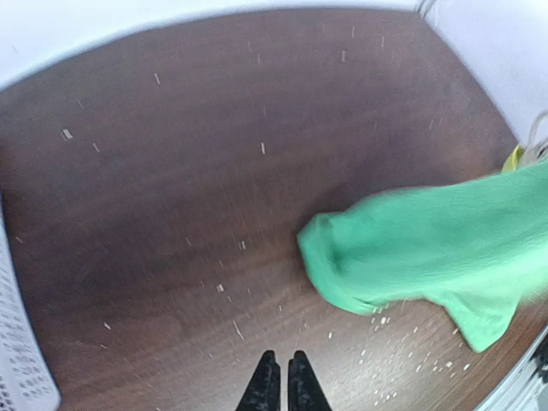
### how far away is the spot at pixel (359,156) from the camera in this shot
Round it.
0.34 m

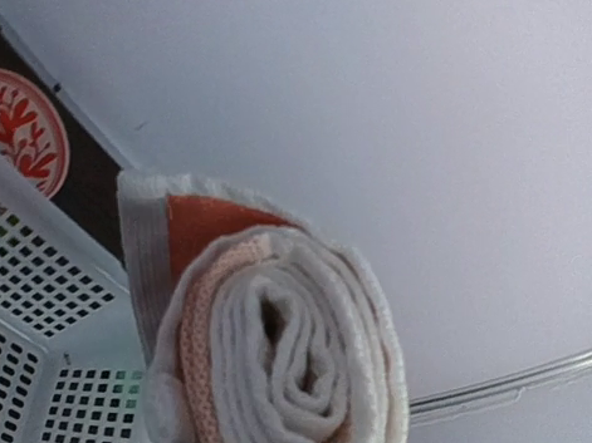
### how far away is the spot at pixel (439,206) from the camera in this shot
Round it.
0.52 m

